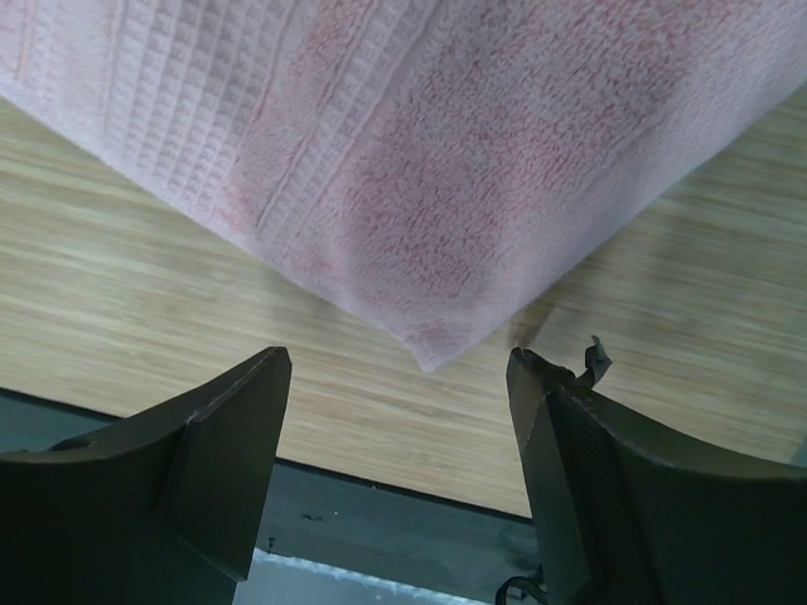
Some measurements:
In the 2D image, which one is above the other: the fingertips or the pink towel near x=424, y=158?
the pink towel near x=424, y=158
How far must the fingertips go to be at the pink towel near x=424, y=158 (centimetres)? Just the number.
6.3
